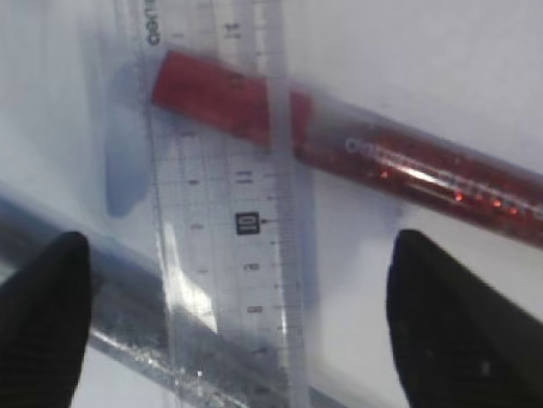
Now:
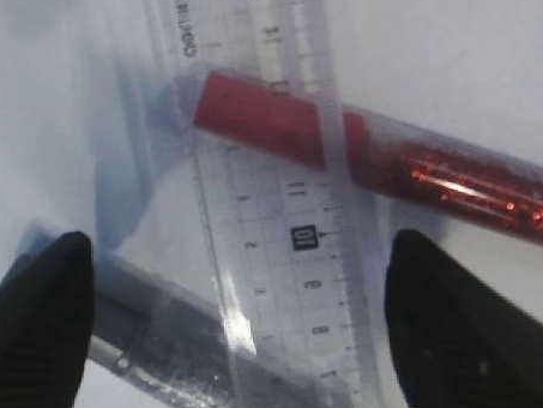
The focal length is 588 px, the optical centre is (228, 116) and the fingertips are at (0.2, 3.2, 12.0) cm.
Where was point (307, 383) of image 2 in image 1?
[240, 358]
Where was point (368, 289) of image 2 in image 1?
[306, 272]
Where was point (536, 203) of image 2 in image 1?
[488, 192]
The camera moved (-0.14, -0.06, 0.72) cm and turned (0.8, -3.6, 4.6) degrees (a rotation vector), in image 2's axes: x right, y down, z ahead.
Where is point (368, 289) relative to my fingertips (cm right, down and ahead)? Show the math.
Match in image 1: (306, 272)
Lens distortion: small, but there's too little parallax to triangulate reliably
Depth ≈ 12.8 cm
Right of the camera = (x − centre x) × depth / focal length = (368 − 228) × 12.8 / 588 = 3.0 cm
Down from the camera = (y − centre y) × depth / focal length = (289 − 116) × 12.8 / 588 = 3.8 cm
From the fingertips = (right, down, depth) − fingertips = (3.0, 3.8, 12.8) − (0.2, 3.2, 12.0) = (2.8, 0.6, 0.8) cm
Between the fingers? maybe
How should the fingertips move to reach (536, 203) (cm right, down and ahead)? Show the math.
Match in image 1: (488, 192)
Lens distortion: too large to triangulate
Depth ≈ 11.6 cm
Right of the camera = (x − centre x) × depth / focal length = (536 − 228) × 11.6 / 588 = 6.1 cm
Down from the camera = (y − centre y) × depth / focal length = (203 − 116) × 11.6 / 588 = 1.7 cm
From the fingertips = (right, down, depth) − fingertips = (6.1, 1.7, 11.6) − (0.2, 3.2, 12.0) = (5.9, -1.5, -0.4) cm
Between the fingers? no
